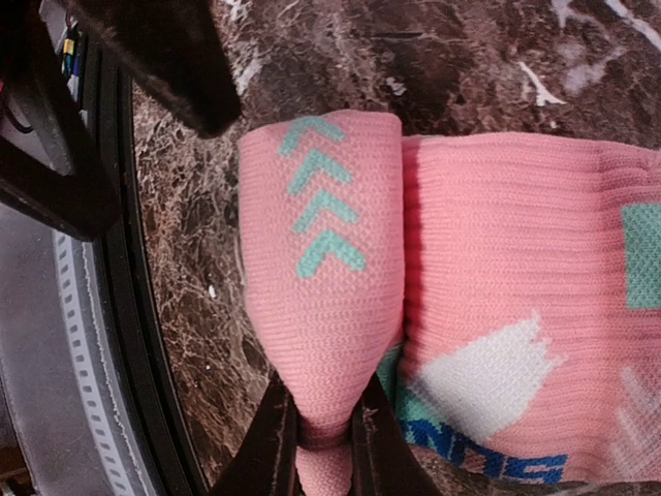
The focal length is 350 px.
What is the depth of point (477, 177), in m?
0.07
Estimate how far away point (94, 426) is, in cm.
20.1
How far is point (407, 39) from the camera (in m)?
0.10
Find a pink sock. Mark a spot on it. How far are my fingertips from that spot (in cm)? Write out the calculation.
Where the fingertips would meet: at (324, 374), depth ≈ 8.1 cm
Pink sock: at (322, 211), depth ≈ 7.0 cm
Ahead = object depth - fingertip depth = 7.0 - 8.1 = -1.1 cm
Right of the fingertips ≈ -0.1 cm
Down from the fingertips ≈ -3.7 cm
Distance = √(ahead² + right² + down²) = √((-1.1)² + (-0.1)² + (-3.7)²) = 3.9 cm
